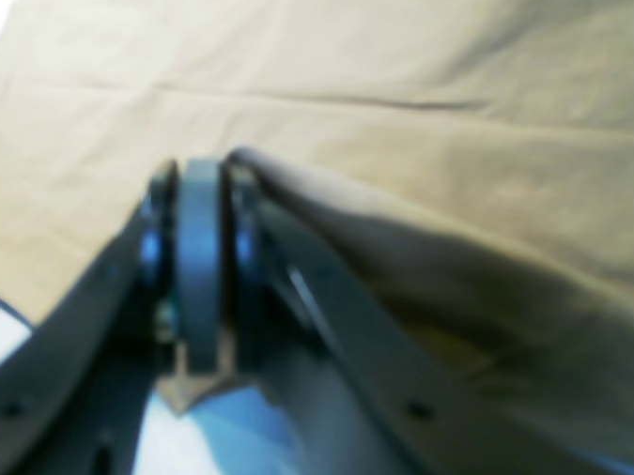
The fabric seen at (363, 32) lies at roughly 27 centimetres from the camera.
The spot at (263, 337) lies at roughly 10 centimetres from the camera.
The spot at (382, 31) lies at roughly 26 centimetres from the camera.
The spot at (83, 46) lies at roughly 39 centimetres from the camera.
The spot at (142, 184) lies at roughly 30 centimetres from the camera.
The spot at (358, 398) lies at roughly 6 centimetres from the camera.
